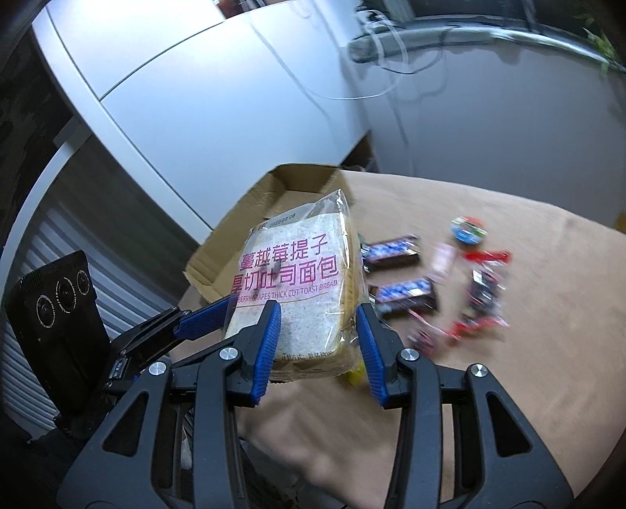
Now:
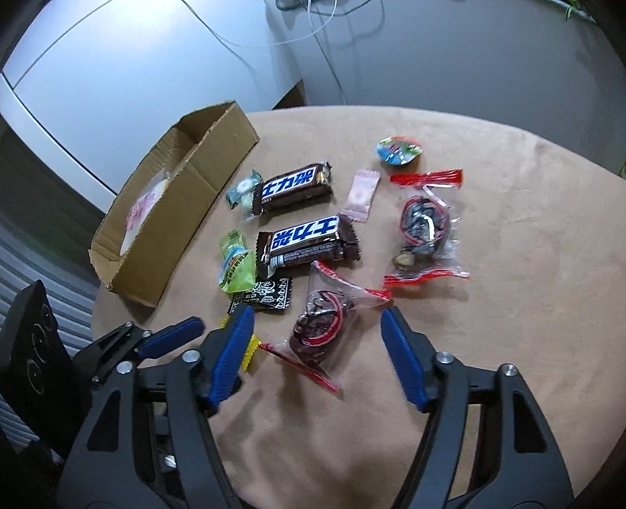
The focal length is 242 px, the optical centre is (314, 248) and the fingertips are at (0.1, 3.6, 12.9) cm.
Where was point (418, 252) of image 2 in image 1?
[477, 308]
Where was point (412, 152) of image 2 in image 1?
[479, 234]
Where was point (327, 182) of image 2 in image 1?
[419, 252]
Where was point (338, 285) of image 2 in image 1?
[427, 327]
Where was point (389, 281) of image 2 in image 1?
[458, 326]
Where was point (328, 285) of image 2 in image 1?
[421, 326]
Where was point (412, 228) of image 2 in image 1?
[474, 292]
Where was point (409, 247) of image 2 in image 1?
[472, 304]
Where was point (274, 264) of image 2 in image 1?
[381, 309]
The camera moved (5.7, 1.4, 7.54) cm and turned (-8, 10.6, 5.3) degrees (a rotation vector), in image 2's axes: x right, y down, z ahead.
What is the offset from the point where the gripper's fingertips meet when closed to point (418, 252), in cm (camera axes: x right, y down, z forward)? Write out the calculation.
Same point in image 1: (477, 308)
Lens distortion: too large to triangulate
Estimated depth ≈ 13.7 cm
Right of the camera ≈ 6.3 cm
Down from the camera ≈ 0.3 cm
From the fingertips = (right, down, depth) − fingertips = (6.3, 0.3, 13.7) − (0.1, 3.6, 12.9) = (6.2, -3.3, 0.8) cm
If I closed now, would that point be between the fingertips? no
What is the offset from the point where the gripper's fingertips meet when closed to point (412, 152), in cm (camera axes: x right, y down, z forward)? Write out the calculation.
Same point in image 1: (479, 234)
Lens distortion: too large to triangulate
Estimated depth ≈ 17.5 cm
Right of the camera ≈ 8.1 cm
Down from the camera ≈ -7.9 cm
From the fingertips = (right, down, depth) − fingertips = (8.1, -7.9, 17.5) − (0.1, 3.6, 12.9) = (8.0, -11.5, 4.6) cm
If I closed now, would that point be between the fingertips? no
